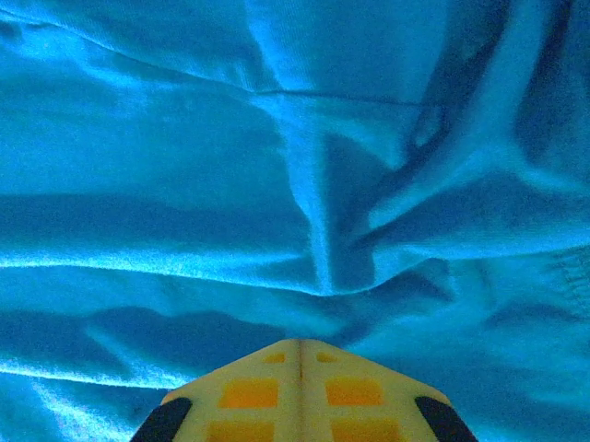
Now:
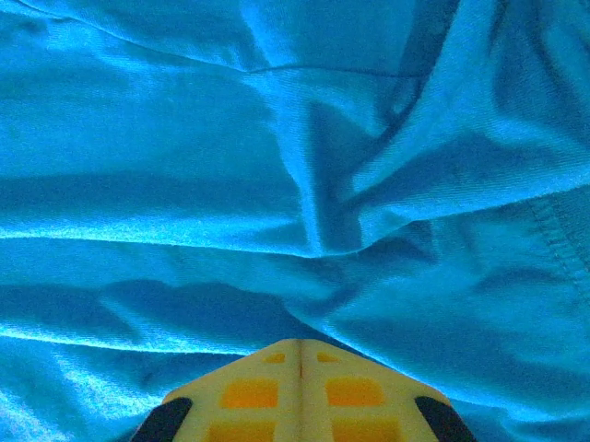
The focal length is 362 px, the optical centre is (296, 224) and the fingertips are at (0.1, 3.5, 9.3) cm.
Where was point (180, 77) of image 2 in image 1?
[177, 95]
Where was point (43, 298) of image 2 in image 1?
[21, 326]
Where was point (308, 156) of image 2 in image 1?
[322, 192]
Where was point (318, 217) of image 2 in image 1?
[329, 254]
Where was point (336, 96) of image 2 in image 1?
[356, 129]
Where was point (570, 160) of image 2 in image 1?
out of view
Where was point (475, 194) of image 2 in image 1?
[505, 242]
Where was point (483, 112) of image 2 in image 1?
[518, 154]
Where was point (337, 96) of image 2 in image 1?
[357, 129]
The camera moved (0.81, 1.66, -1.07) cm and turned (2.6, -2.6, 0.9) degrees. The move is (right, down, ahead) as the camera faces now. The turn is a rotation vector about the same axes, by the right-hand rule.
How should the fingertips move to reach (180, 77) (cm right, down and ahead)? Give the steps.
In image 1: (177, 95)
Lens distortion: small
With the camera's turn undone = (177, 95) rotated by (-2.6, 2.6, -0.9) degrees = (195, 117)
Shift in y = 117 - 77 = 40 px
Pixels from centre = 117 - 224 = -107 px
Depth = (focal length × move down - pixels from centre × move ahead) / shift = (362 × 1.66 - (-107) × (-1.07)) / 40 = (600.92 - 114.49) / 40 = 486.43 / 40 = 12.2 cm
Right of the camera = (x - centre x) × depth / focal length = (180 - 296) × 12.2 / 362 = -3.9 cm
Down from the camera = (y - centre y) × depth / focal length = (77 - 224) × 12.2 / 362 = -5.0 cm
From the fingertips = (right, down, depth) - fingertips = (-3.9, -5.0, 12.2) - (0.1, 3.5, 9.3) = (-4.0, -8.5, 2.9) cm
Would closing now pinch that exact spot? no
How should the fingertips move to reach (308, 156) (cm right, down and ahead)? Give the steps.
In image 1: (322, 192)
Lens distortion: small
With the camera's turn undone = (322, 192) rotated by (-2.6, 2.6, -0.9) degrees = (338, 208)
Shift in y = 208 - 156 = 52 px
Pixels from centre = 208 - 224 = -16 px
Depth = (focal length × move down - pixels from centre × move ahead) / shift = (362 × 1.66 - (-16) × (-1.07)) / 52 = (600.92 - 17.12) / 52 = 583.8 / 52 = 11.2 cm
Right of the camera = (x - centre x) × depth / focal length = (308 - 296) × 11.2 / 362 = 0.4 cm
Down from the camera = (y - centre y) × depth / focal length = (156 - 224) × 11.2 / 362 = -2.1 cm
From the fingertips = (right, down, depth) - fingertips = (0.4, -2.1, 11.2) - (0.1, 3.5, 9.3) = (0.3, -5.6, 1.9) cm
Would closing now pinch that exact spot? no
